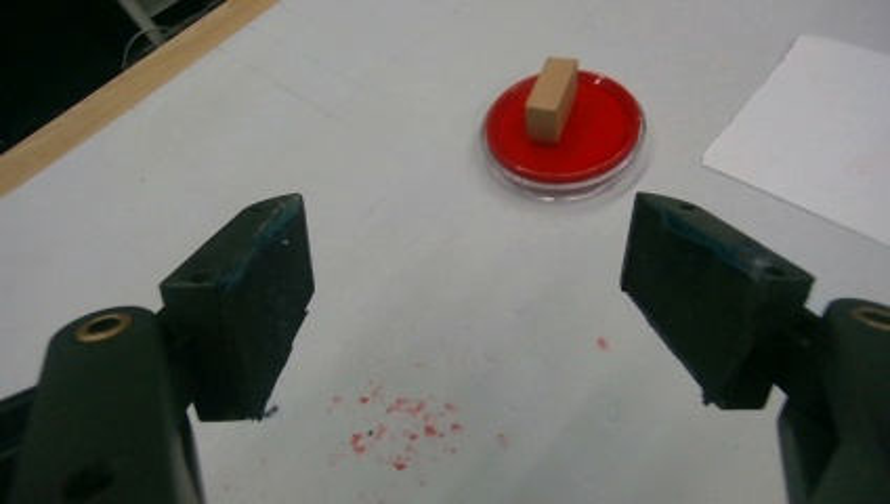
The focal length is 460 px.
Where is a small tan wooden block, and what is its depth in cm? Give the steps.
Pixel: (548, 103)
Endpoints: (535, 141), (566, 59)
Apparent span = √((566 − 535)² + (141 − 59)²) = 88 px
Real span ≈ 4.0 cm
Distance from the camera = focal length × real span / apparent span = 460 × 4.0 / 88 = 20.9 cm
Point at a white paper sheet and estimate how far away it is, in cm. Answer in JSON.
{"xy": [802, 145], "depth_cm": 20.7}
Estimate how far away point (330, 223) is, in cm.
24.0
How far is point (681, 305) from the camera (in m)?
0.091
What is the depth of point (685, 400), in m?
0.164
